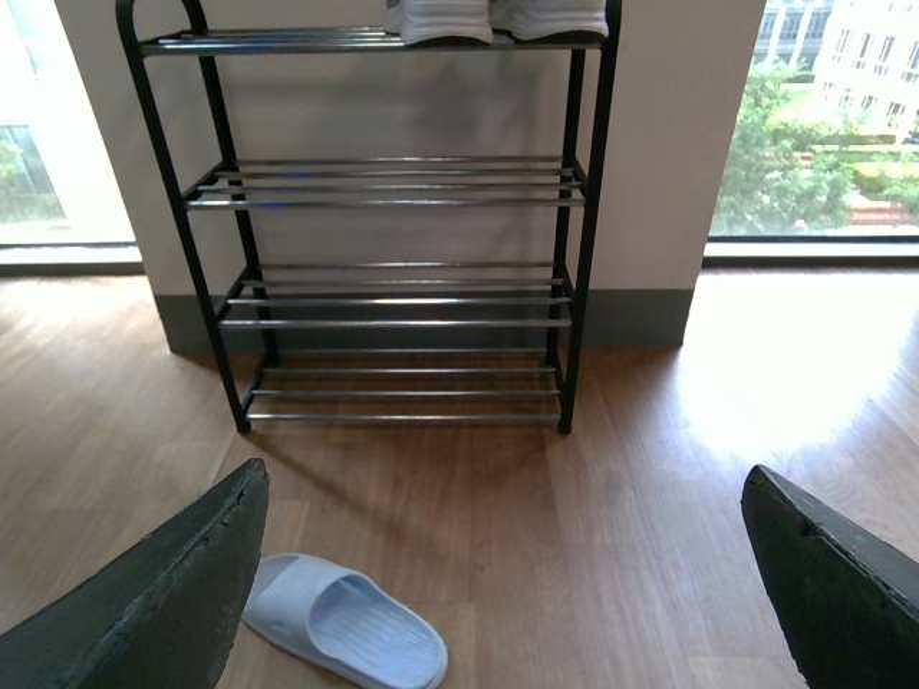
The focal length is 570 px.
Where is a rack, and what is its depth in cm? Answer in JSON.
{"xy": [532, 376], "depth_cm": 99.6}
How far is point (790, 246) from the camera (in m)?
1.34
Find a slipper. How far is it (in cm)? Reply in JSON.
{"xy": [318, 609], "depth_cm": 61.3}
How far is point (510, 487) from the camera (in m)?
0.78
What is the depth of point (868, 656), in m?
0.07
